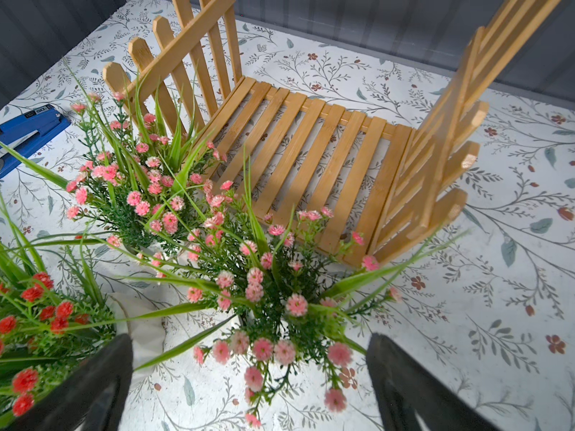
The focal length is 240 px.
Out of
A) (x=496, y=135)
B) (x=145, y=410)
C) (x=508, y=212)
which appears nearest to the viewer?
(x=145, y=410)

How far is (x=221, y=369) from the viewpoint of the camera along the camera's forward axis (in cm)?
25.8

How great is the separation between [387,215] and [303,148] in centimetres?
14.8

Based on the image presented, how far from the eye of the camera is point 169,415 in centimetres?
23.9

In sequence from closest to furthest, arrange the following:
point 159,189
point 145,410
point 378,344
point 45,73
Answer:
1. point 378,344
2. point 159,189
3. point 145,410
4. point 45,73

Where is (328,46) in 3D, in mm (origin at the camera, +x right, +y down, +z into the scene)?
(76, -306, 479)

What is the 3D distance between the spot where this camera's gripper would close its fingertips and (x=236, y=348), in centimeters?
4.0

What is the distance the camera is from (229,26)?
0.334 m

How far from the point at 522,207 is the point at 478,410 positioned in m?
0.232

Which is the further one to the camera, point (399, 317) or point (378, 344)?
point (399, 317)

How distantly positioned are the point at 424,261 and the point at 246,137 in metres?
0.292

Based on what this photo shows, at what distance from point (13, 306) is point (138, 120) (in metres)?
0.160

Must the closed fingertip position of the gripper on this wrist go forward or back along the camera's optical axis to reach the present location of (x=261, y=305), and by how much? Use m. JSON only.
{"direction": "forward", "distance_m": 0.052}

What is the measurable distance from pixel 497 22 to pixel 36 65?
793 millimetres

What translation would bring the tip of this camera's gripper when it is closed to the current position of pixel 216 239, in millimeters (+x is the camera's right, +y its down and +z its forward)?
(-35, -35, 60)

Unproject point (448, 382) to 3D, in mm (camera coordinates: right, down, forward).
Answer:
(157, 155, 267)

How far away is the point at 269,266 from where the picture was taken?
0.158 m

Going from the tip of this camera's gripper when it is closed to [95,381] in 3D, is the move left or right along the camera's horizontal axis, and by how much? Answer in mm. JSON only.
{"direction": "left", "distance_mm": 41}

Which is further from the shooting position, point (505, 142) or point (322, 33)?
point (322, 33)

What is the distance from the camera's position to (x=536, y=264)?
318 mm

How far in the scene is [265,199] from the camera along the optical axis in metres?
0.323

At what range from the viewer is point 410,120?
0.407m

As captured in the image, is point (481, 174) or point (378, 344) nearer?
point (378, 344)

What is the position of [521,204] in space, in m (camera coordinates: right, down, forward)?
(0.290, -0.014, 0.348)

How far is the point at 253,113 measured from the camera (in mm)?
387

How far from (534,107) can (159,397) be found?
0.627 meters

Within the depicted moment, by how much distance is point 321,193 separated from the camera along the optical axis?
1.072ft
